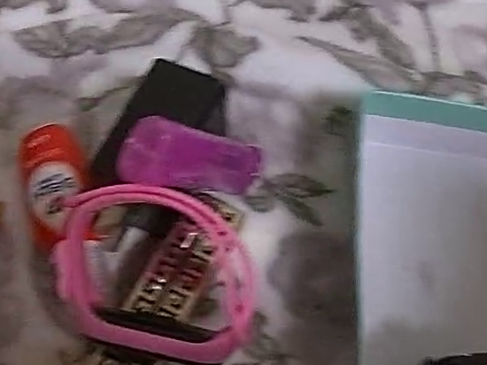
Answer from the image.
Query: If the goal is to get the pink wristband nearer the photo's vertical midline, should I tap its left or right side? Format: JSON
Result: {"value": "left"}
Query: To tow the pink wristband farther from the purple lighter, which way should the robot drag it, right or left? Format: JSON
Result: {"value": "left"}
Query: To tow the purple lighter further from the centre of the photo, which side of it should the rope be tied to, left or right? Format: JSON
Result: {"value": "left"}
